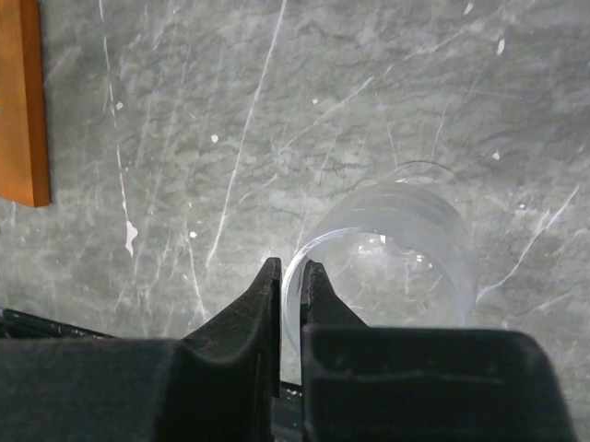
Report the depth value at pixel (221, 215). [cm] 36.1
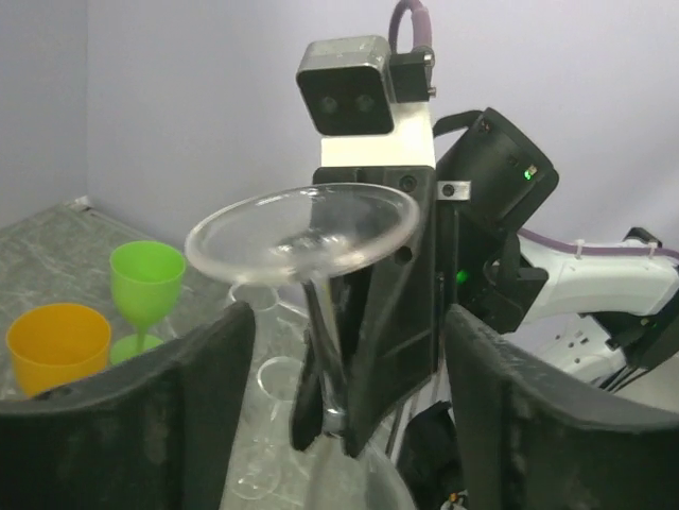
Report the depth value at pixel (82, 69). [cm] 78.4
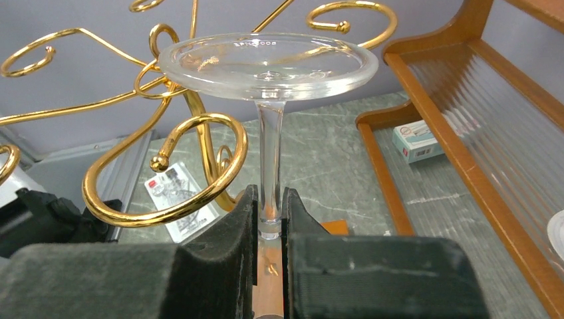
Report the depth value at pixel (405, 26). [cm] 54.2
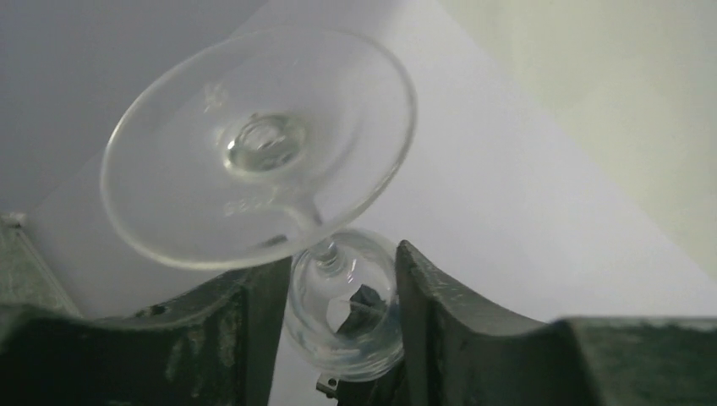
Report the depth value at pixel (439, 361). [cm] 9.0
